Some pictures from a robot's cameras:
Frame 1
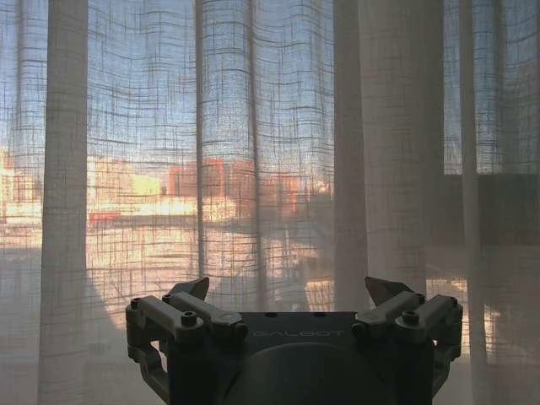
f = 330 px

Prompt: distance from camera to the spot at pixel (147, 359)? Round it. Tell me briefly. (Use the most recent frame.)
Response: Depth: 15 cm.

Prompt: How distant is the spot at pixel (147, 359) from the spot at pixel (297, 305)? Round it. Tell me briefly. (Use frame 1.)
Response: roughly 32 cm

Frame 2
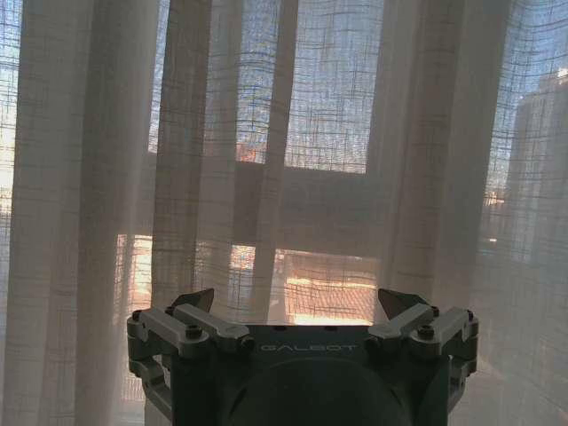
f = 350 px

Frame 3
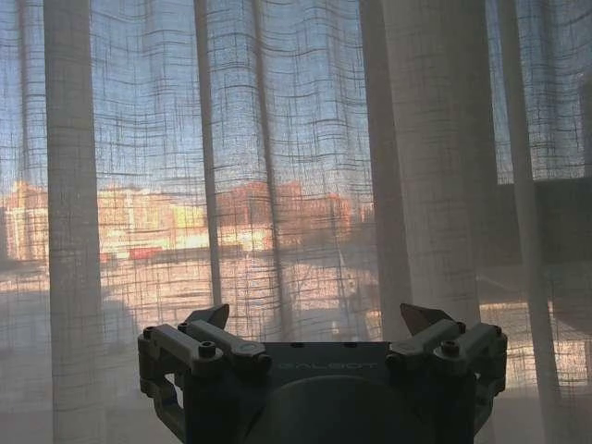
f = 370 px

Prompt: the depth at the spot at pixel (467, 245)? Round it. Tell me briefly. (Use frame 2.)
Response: Somewhere near 41 cm.

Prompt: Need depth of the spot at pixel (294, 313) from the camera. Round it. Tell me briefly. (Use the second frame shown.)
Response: Its depth is about 44 cm.

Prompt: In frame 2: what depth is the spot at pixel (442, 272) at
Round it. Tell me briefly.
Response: Around 40 cm.

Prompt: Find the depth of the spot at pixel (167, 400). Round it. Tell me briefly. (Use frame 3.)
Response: Looks like 15 cm.

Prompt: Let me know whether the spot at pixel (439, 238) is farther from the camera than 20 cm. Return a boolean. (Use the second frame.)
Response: true

